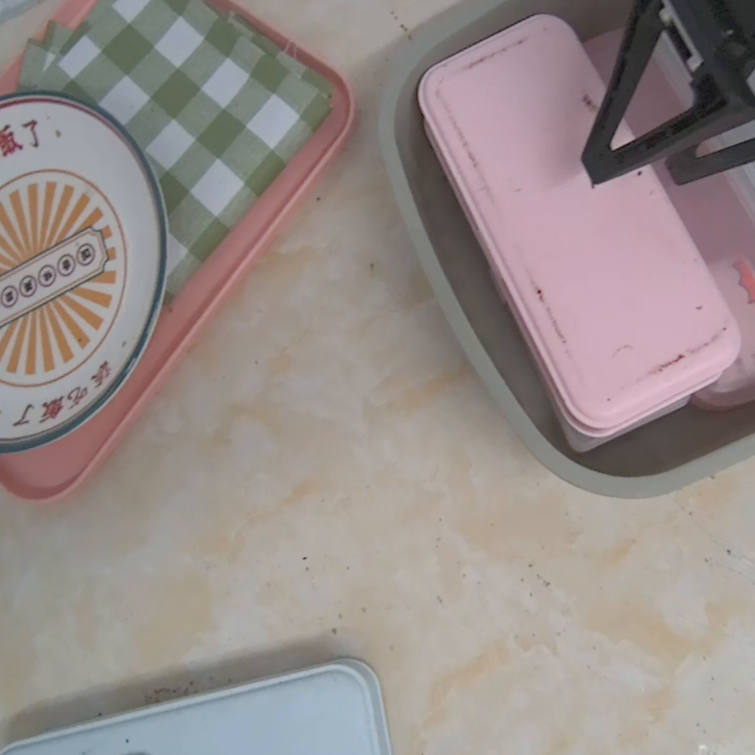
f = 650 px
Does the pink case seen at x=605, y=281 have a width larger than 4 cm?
Yep.
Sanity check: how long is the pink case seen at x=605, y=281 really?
20.3 cm.
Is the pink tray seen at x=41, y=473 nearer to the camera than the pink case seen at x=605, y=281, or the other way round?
The pink case.
